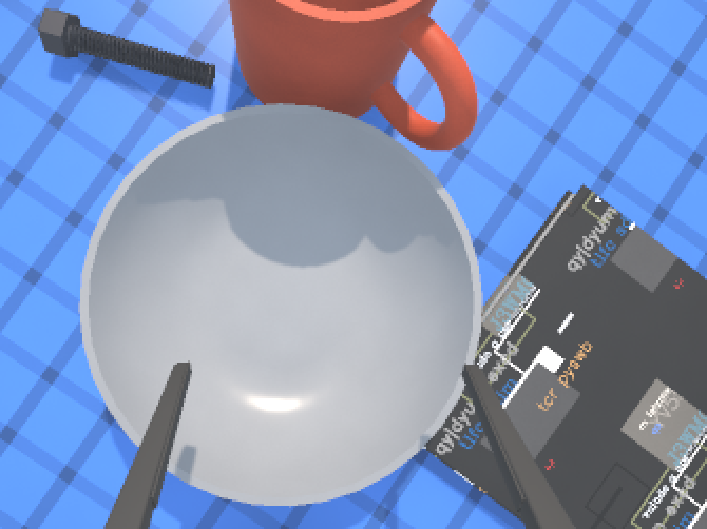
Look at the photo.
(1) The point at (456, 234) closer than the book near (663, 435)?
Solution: yes
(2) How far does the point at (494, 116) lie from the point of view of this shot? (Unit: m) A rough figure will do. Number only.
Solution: 0.22
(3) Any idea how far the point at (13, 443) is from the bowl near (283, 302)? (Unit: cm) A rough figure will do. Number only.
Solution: 13
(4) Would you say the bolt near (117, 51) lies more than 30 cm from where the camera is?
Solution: no
